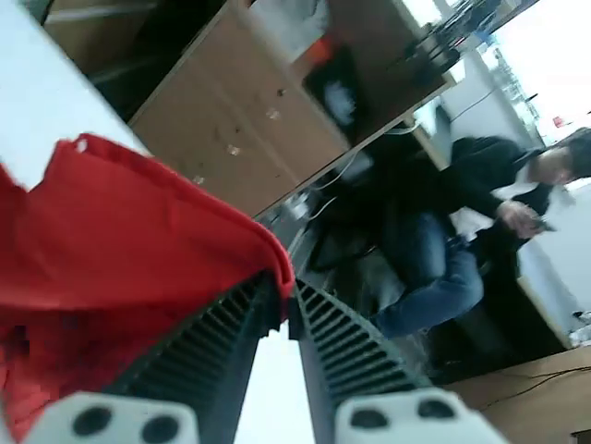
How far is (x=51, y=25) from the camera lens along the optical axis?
105.5 cm

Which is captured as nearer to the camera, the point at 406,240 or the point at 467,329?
the point at 406,240

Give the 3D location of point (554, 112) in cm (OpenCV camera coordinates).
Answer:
(124.0, -54.3, 206.6)

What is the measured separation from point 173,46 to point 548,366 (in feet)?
6.88

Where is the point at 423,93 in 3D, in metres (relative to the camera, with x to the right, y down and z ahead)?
(0.317, -0.341, 1.108)

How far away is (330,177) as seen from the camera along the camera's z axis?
83.01 inches

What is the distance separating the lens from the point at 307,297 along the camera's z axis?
0.12m

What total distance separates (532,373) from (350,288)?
0.82m

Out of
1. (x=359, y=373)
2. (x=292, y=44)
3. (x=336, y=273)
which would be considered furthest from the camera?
(x=336, y=273)

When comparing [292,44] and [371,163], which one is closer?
[292,44]

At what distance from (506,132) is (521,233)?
66.6 centimetres

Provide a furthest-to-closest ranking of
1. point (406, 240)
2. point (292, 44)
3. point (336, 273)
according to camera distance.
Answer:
point (336, 273) → point (406, 240) → point (292, 44)

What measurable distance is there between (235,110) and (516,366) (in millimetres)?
1544

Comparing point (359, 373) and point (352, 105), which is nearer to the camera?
point (359, 373)

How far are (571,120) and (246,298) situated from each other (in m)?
2.41

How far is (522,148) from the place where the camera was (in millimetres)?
1668

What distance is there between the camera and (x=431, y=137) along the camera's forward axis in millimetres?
1525

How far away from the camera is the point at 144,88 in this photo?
1.67m

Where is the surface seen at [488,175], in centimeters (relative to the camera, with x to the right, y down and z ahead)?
(74.0, -18.8, 167.0)

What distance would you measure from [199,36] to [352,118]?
50.4cm

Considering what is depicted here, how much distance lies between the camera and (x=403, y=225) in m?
1.73

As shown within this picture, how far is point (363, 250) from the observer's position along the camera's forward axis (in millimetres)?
1745

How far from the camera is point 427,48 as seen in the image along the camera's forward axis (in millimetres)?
1009
